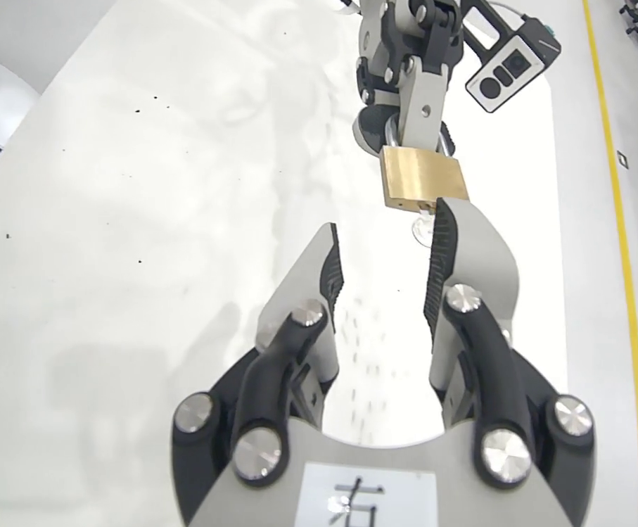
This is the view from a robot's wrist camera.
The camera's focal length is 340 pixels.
- Answer this for the image: the point at (620, 437) closer to the camera than the point at (346, 377)?
- No
- does the key near (423, 227) sit further than 80 cm away from the lens
- No
- So how far away from us is the point at (32, 366) in this picture?
- 24.8 cm
- I need the actual distance from the point at (349, 237) to the key near (423, 227), not the on-screen one.
- 8.9 cm
- What is the depth value of the point at (206, 16)?
- 34.2 cm
- What distance separates the point at (410, 27) from the camera?
- 17.2 cm
- Along the viewing direction, how far away is the point at (349, 237)?
- 32.9 cm
- What's the straight distance from the point at (346, 377) over to the point at (620, 437)?
- 183.2 cm
